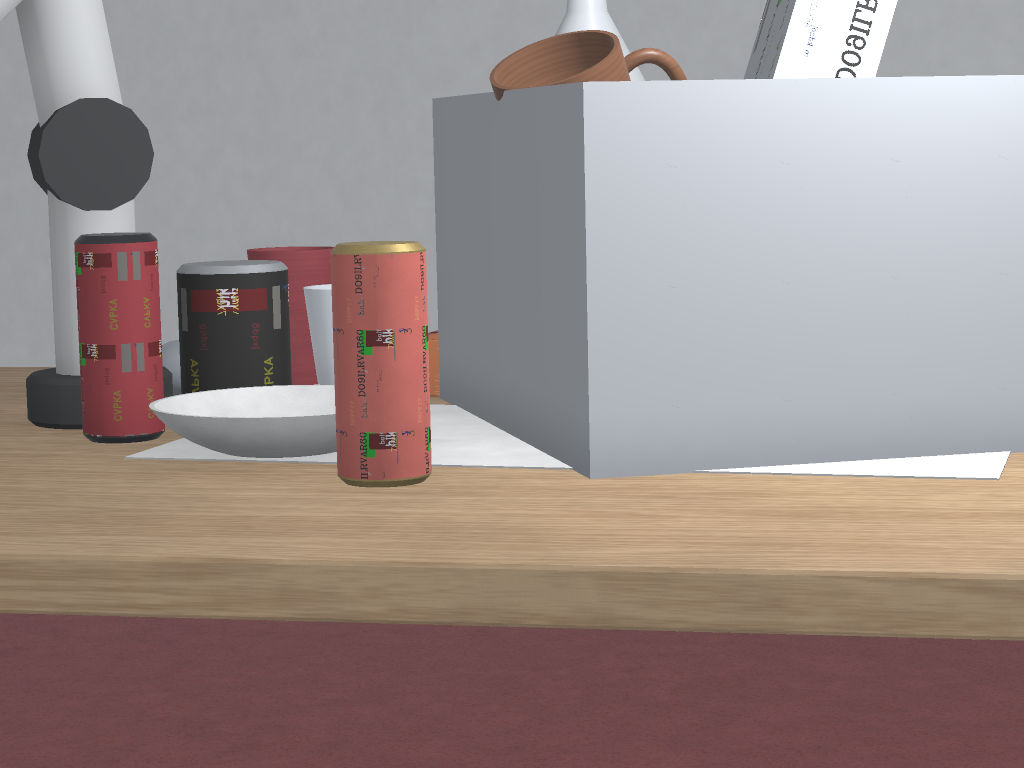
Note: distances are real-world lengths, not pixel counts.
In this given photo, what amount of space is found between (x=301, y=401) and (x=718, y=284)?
1.081ft

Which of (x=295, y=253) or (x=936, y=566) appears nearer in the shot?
(x=936, y=566)

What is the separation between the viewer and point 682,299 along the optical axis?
118.8 cm

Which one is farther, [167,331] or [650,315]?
[167,331]

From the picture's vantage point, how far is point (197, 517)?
1092 mm

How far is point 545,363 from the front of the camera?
4.162 feet

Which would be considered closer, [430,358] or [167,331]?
[430,358]

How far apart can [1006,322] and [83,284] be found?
1.895ft

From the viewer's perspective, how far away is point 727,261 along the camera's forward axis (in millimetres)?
1192

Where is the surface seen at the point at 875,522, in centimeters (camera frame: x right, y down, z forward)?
(17.8, 6.8, 103.6)

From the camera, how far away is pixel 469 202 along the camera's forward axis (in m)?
1.445

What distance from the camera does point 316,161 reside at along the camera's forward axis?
5.935m

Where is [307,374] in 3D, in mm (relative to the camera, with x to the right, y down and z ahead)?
(-154, -7, 1599)

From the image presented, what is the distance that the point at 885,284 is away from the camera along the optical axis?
1.216 meters

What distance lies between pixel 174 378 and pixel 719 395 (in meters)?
0.547

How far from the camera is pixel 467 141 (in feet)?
4.729

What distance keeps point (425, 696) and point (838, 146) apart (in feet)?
6.957

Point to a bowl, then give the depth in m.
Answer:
(255,430), 1.245 m
